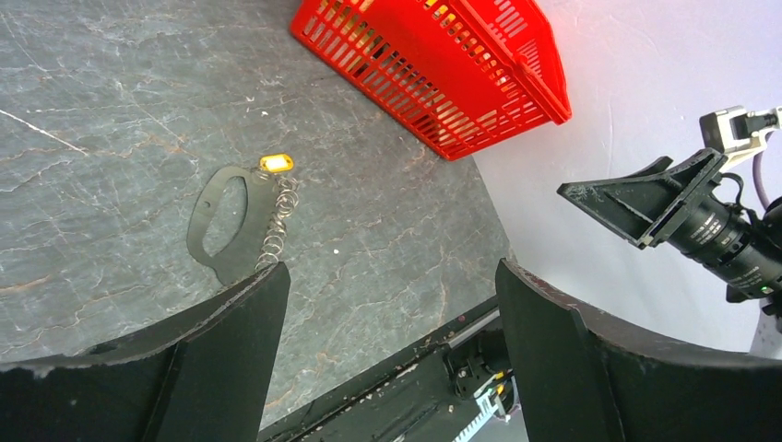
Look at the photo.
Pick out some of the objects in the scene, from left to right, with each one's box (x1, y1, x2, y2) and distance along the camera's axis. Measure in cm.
gray metal bottle opener: [186, 166, 277, 285]; 41.7 cm
red plastic basket: [290, 0, 571, 160]; 61.0 cm

